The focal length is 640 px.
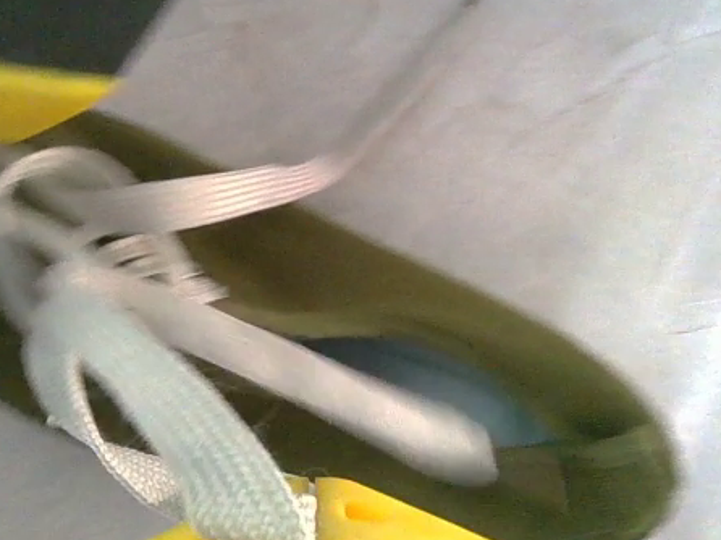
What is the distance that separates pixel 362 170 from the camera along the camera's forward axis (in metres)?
0.241

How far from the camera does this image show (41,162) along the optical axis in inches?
6.08

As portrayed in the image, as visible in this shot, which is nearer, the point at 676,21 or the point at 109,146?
the point at 109,146

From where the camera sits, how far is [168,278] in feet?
0.538

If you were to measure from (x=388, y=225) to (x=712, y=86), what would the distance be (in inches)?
5.41

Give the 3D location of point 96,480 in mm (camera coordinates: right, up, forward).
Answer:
(-90, -72, 208)

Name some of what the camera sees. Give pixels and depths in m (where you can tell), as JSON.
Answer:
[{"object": "cream-white laces", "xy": [173, 419]}, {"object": "shoe", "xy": [448, 306], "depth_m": 0.184}]

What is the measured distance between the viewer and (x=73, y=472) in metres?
0.208

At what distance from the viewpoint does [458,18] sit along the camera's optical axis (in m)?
0.259

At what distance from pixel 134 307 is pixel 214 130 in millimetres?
119

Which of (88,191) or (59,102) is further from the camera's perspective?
(88,191)

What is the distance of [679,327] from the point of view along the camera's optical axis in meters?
0.229

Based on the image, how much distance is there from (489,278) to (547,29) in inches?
4.20

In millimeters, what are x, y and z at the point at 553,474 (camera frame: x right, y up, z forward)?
(50, -53, 169)

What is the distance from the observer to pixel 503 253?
23.4 centimetres

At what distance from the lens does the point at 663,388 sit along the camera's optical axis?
223 mm

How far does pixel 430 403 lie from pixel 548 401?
1.22 inches

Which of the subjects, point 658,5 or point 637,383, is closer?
point 637,383
